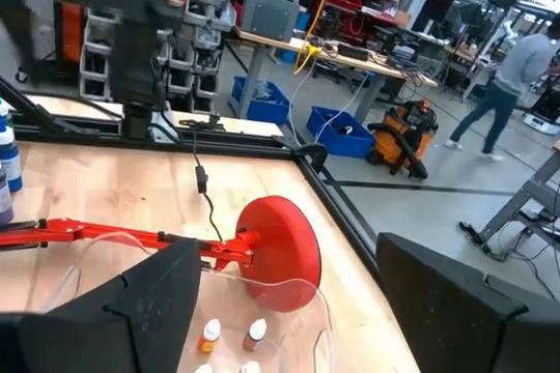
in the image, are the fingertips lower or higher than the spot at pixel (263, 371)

Higher.

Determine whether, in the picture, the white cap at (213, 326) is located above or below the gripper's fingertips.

Below.

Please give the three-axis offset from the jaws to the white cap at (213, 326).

Left by 2.3 inches / down by 8.6 inches / forward by 7.7 inches.

